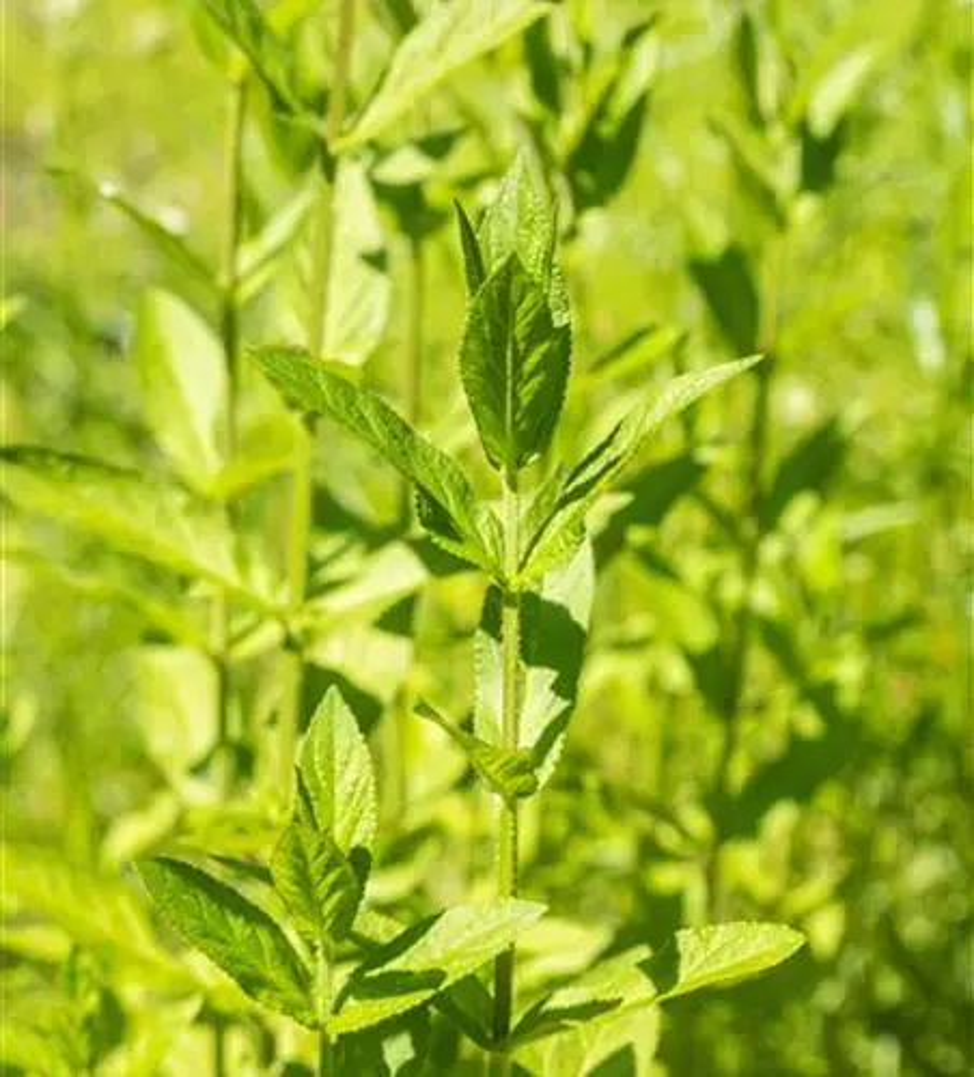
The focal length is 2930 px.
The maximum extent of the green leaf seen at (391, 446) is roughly 3.0 inches.
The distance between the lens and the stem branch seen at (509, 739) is 30.5 inches.
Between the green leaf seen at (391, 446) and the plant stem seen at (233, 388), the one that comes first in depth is the green leaf.
